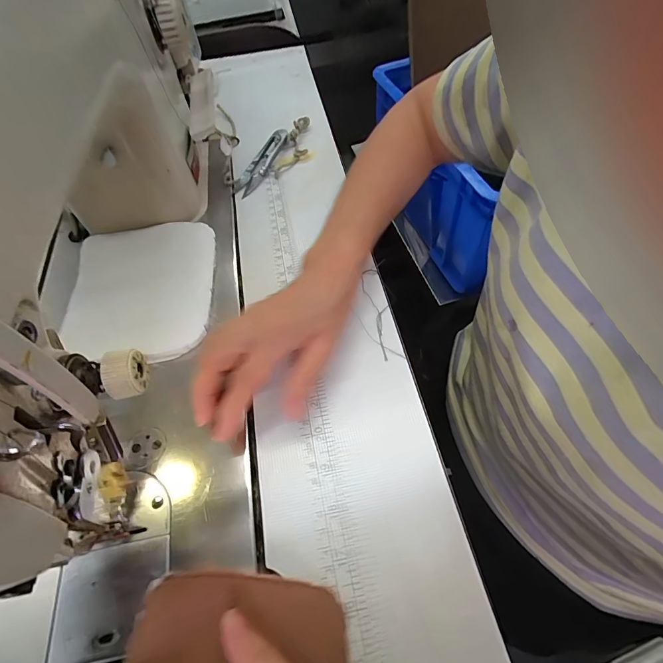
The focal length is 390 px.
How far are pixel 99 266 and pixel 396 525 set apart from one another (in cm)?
31.4

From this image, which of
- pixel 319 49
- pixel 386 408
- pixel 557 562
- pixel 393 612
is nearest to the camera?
pixel 393 612

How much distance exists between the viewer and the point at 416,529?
0.777ft

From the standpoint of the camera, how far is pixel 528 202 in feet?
0.824

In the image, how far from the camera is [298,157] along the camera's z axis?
1.434 ft

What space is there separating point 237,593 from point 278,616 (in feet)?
0.084

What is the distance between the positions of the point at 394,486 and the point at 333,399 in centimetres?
7.2

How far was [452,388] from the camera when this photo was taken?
421mm

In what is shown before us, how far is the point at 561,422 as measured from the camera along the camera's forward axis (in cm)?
22.2

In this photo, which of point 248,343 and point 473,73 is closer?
point 248,343

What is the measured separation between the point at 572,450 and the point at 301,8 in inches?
40.72

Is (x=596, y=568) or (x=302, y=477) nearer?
(x=302, y=477)

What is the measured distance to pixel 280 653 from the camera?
199mm

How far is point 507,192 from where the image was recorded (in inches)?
10.73

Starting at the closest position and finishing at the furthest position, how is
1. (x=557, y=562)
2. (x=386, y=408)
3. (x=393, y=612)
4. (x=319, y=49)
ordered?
1. (x=393, y=612)
2. (x=386, y=408)
3. (x=557, y=562)
4. (x=319, y=49)

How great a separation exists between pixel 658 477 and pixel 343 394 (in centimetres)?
17.8

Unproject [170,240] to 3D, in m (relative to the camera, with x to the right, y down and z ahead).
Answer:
(-0.149, -0.084, 0.365)

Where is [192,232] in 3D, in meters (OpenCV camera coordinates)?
(-0.132, -0.093, 0.372)

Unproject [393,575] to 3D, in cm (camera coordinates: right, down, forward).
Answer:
(3.6, 14.1, 22.6)

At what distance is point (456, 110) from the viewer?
1.013 ft

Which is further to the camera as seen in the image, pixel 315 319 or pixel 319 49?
pixel 319 49

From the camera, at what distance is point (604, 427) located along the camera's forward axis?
0.656ft

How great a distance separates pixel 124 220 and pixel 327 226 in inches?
7.64
